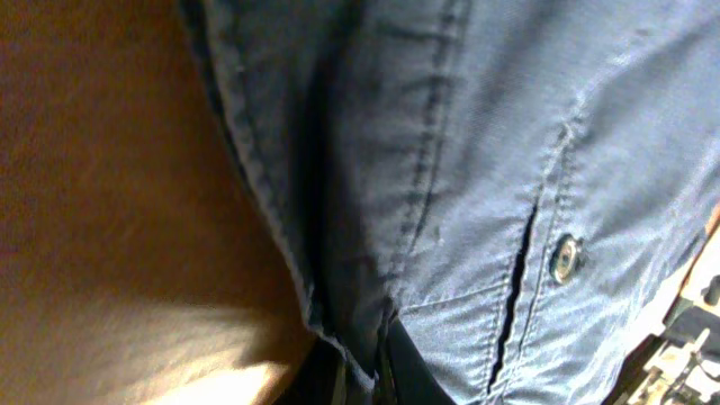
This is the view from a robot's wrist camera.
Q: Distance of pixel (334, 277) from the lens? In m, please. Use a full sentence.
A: The depth of pixel (334, 277) is 0.082 m.
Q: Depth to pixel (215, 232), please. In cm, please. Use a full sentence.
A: From where the picture was taken, pixel (215, 232) is about 6.4 cm away.
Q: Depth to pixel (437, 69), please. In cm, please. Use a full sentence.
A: Relative to the camera, pixel (437, 69) sits at a depth of 7.9 cm.
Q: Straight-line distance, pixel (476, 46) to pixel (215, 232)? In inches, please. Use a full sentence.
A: The actual distance between pixel (476, 46) and pixel (215, 232) is close to 2.7 in.
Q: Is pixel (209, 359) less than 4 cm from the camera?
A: no
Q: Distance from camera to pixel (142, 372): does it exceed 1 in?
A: yes
